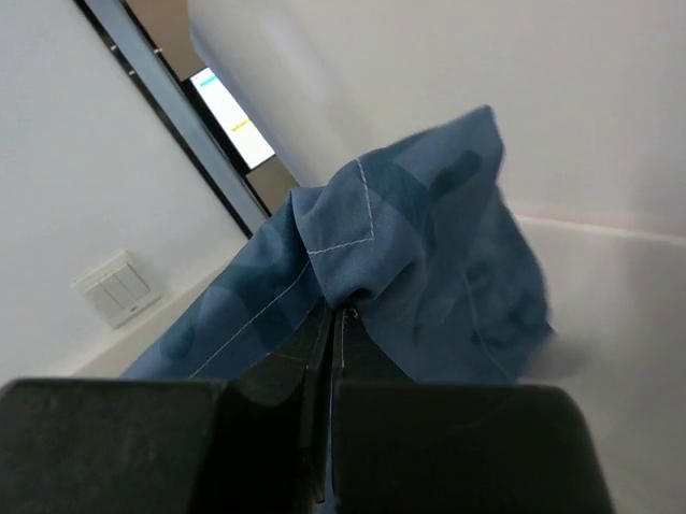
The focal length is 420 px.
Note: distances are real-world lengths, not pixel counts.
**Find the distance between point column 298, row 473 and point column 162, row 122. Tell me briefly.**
Around 65 centimetres.

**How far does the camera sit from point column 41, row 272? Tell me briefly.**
Close to 57 centimetres.

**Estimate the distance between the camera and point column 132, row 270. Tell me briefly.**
About 61 centimetres from the camera.

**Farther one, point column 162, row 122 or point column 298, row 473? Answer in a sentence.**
Point column 162, row 122 is further away.

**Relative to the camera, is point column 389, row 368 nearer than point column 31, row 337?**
Yes

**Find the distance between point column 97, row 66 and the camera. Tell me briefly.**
57 centimetres or so.

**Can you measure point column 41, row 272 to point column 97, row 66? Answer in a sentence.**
That's roughly 29 centimetres.

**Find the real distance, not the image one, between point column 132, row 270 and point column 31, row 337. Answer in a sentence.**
It comes to 15 centimetres.

